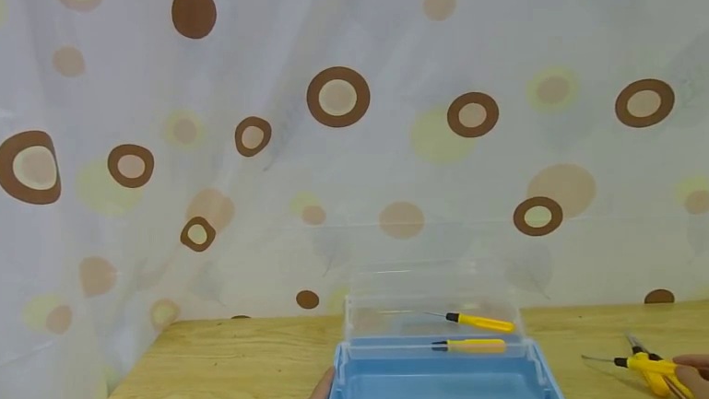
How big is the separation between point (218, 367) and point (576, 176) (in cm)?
65.9

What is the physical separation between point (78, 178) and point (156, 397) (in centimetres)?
38.8

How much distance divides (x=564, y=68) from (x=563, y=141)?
11.7 centimetres

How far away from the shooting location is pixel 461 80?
0.693m

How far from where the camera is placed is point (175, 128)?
0.693m

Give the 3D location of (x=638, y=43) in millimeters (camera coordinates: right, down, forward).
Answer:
(380, -232, 656)

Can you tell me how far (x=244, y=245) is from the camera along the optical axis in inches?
32.03

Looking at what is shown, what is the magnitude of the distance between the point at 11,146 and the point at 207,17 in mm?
322

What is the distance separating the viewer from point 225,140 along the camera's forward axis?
727 mm

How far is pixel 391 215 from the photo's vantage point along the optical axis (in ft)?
2.557

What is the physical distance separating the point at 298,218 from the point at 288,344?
24.3 centimetres

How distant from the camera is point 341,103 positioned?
71.9 cm

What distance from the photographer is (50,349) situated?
566 millimetres

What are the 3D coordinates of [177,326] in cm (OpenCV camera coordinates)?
(-34.9, 27.7, 86.6)

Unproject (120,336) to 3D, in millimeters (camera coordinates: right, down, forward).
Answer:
(-404, 262, 750)

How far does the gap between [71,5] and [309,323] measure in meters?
0.668

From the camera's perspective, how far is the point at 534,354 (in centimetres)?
58.3

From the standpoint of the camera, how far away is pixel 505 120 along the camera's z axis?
0.707 metres
